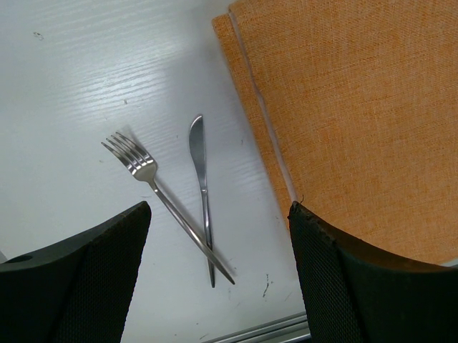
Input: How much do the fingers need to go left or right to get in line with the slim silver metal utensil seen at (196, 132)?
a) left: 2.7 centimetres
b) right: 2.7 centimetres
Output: a
